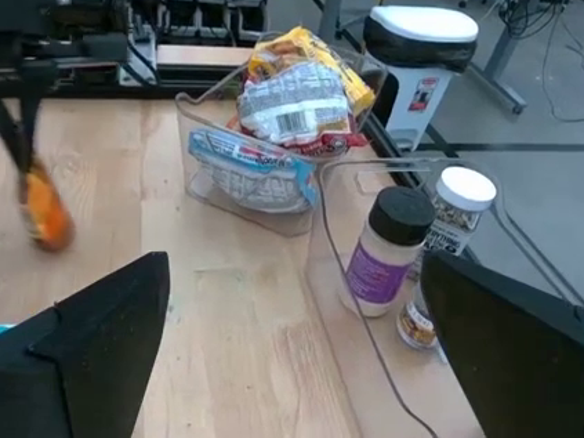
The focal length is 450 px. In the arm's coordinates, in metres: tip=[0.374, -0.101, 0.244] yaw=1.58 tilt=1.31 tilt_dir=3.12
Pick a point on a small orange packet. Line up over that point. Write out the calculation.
Small orange packet: pixel (44, 221)
Spot straight below the gripper: below the picture
Error right in the picture ≈ -0.163 m
Error up in the picture ≈ 0.210 m
Picture right, in the arm's axes = (cos(yaw), sin(yaw)) = (cos(1.58), sin(1.58)) = (-0.009, 1.000)
Picture up, in the arm's axes = (-sin(yaw), cos(yaw)) = (-1.000, -0.009)
Move = error right × picture right + error up × picture up = -0.163 × (-0.009, 1.000) + 0.210 × (-1.000, -0.009) = (-0.209, -0.165) m
New position = tip + move = (0.374, -0.101) + (-0.209, -0.165) = (0.165, -0.266) m
Distance to move = √((-0.209)² + (-0.165)²) = 0.266 m
Lined up before moving (within 0.02 m)? 0.266 ≥ 0.02, so no
